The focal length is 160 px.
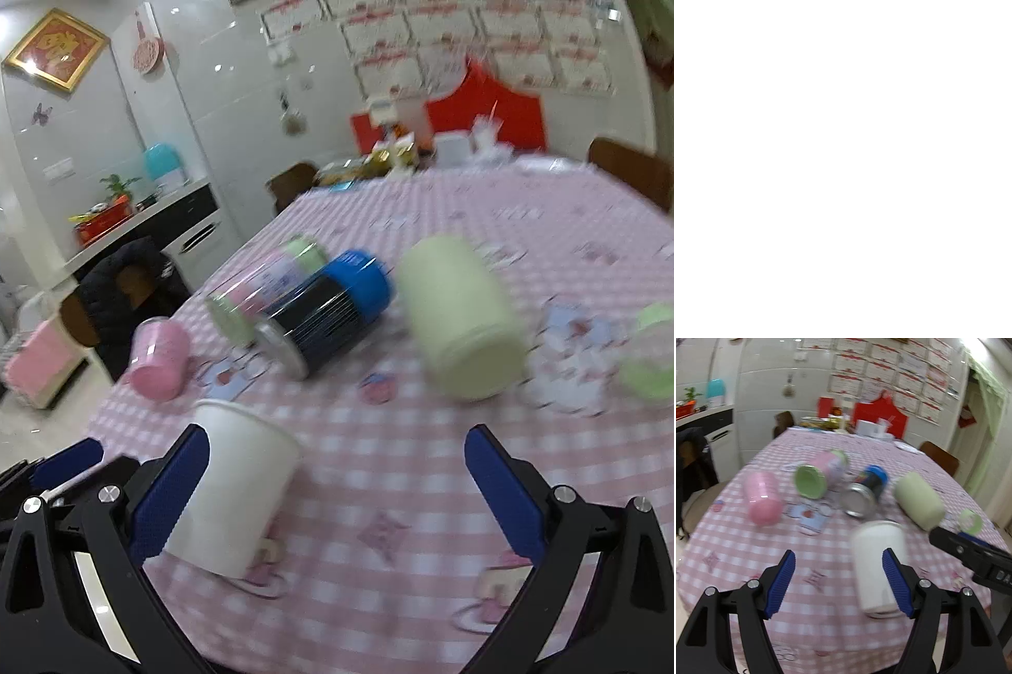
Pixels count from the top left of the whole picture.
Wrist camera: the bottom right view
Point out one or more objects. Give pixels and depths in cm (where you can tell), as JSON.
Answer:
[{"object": "table", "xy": [738, 544], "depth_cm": 17.9}, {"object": "pink cup", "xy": [763, 500], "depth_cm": 19.2}, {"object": "dark jacket", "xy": [682, 472]}, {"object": "small green ring", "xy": [969, 521]}, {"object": "white paper cup", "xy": [878, 565], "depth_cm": 14.7}, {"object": "pale green cup", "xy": [918, 499], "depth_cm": 26.4}]

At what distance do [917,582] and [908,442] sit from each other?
153.4 centimetres

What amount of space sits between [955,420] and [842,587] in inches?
72.17

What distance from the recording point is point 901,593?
0.076m

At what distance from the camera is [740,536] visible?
190mm

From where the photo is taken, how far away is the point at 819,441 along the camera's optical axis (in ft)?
1.994

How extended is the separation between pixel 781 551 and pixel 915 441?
1545 mm

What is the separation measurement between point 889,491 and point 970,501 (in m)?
0.401

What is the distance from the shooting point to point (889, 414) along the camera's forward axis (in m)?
1.003

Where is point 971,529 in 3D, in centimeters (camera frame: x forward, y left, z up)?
(30.4, -32.5, -5.7)

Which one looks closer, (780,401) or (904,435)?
(780,401)

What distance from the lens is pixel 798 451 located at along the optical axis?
0.482 m

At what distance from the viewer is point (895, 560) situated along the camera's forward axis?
0.319 feet

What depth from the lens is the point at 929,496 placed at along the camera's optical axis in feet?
0.846

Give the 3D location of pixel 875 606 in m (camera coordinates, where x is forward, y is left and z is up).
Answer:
(0.129, -0.031, -0.096)

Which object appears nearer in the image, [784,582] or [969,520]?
[784,582]

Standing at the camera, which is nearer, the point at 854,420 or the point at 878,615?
the point at 878,615

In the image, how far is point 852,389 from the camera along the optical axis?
1.037m
